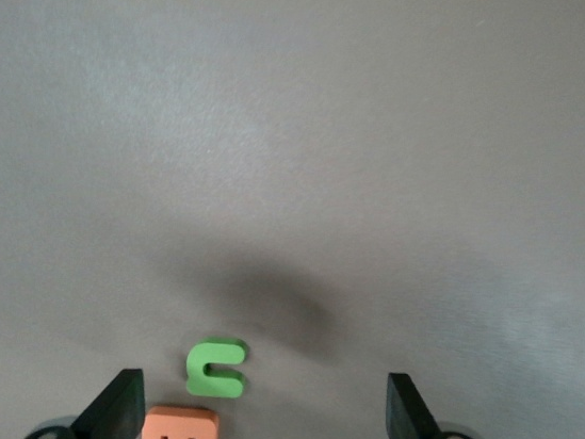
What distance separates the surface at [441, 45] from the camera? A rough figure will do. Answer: Approximately 18 centimeters.
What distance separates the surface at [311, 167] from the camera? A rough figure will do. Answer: Approximately 18 centimeters.
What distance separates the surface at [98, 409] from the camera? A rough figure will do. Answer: Approximately 12 centimeters.
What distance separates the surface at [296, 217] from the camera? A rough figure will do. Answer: Approximately 18 centimeters.
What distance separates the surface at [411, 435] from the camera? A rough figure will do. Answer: Approximately 11 centimeters.
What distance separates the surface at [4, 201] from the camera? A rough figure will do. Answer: Approximately 18 centimeters.
